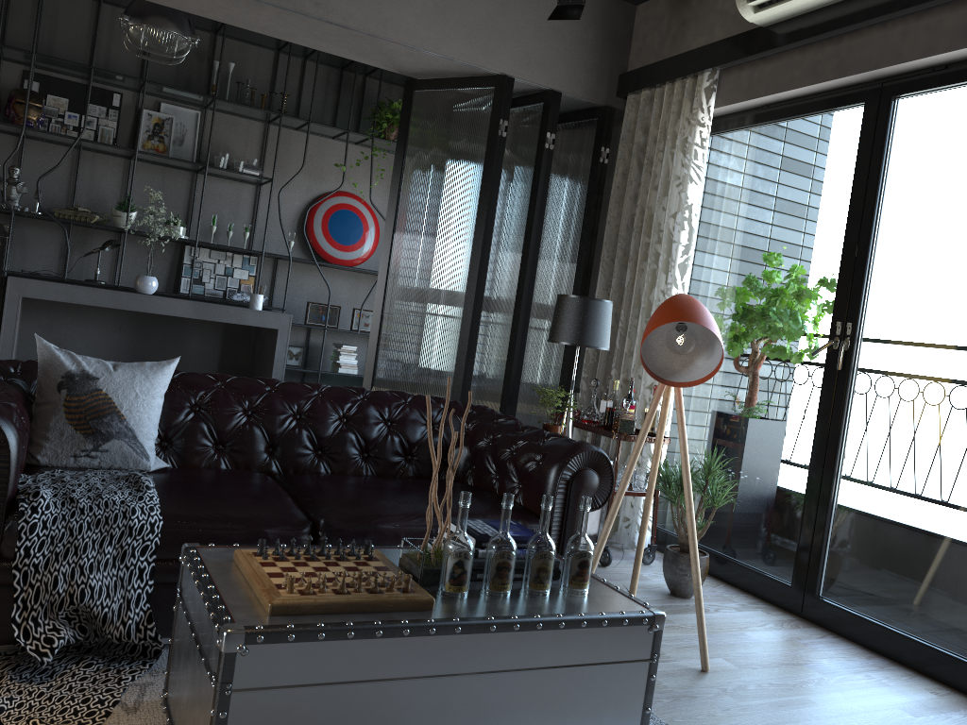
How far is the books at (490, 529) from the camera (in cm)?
263.3
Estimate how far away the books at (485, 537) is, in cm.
263.4
